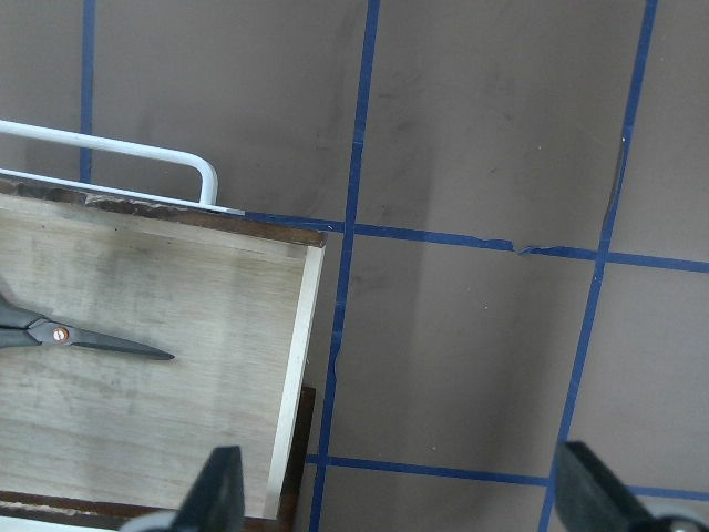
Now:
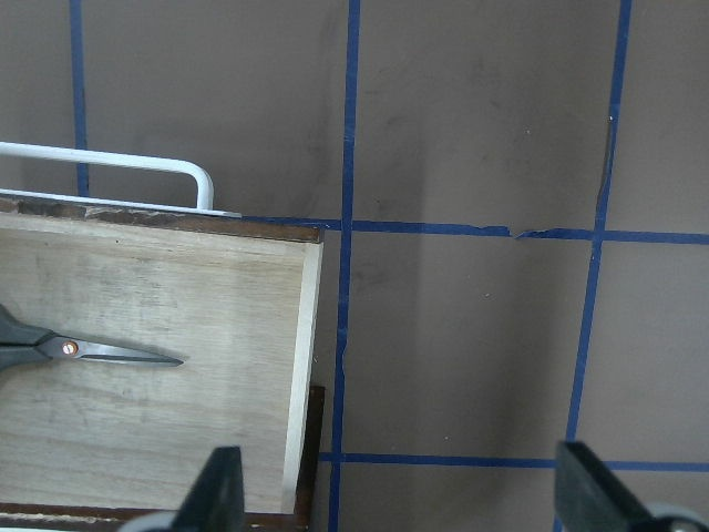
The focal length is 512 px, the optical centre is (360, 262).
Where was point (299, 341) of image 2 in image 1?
[294, 345]
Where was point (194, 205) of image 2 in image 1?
[197, 199]
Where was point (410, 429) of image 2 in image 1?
[398, 437]
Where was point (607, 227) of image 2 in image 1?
[611, 249]
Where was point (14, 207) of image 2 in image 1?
[14, 189]
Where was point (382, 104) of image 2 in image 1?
[394, 109]
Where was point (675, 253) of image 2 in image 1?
[677, 279]
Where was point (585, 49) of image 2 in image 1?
[602, 67]
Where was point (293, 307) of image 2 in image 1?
[289, 309]
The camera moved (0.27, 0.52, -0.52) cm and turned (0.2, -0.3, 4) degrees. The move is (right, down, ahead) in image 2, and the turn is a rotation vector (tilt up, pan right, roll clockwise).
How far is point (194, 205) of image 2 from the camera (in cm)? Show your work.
In image 1: (197, 199)
Lens distortion: small
Corrected for the turn = (197, 199) rotated by (-0.2, 0.3, -4) degrees = (196, 212)
Shift in y = 212 - 205 = 7 px, too small to triangulate
Estimated depth ≈ 47.6 cm
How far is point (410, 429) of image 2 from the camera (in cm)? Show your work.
In image 1: (398, 437)
Lens distortion: small
Corrected for the turn = (398, 437) rotated by (-0.2, 0.3, -4) degrees = (413, 436)
Shift in y = 436 - 429 = 7 px, too small to triangulate
Estimated depth ≈ 51.9 cm
